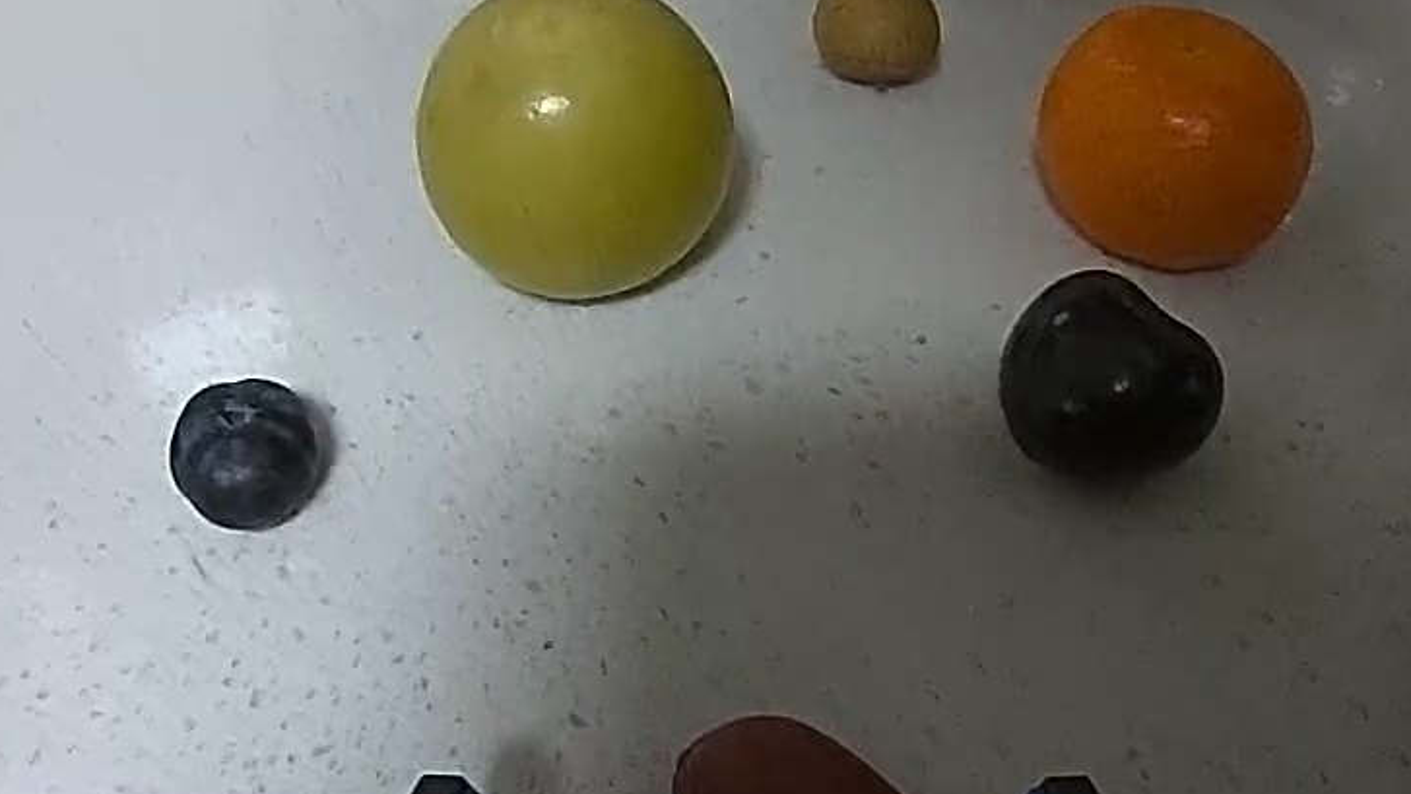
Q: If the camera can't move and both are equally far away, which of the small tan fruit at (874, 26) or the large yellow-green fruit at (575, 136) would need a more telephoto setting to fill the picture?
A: the small tan fruit
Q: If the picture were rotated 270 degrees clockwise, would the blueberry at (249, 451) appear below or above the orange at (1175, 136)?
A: below
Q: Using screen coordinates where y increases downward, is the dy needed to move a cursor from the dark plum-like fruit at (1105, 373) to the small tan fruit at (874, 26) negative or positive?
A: negative
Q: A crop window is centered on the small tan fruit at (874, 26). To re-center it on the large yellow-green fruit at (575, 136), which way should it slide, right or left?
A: left
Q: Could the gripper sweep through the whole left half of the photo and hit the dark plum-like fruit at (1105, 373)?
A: no
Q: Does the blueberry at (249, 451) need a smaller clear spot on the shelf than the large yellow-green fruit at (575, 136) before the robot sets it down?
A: yes
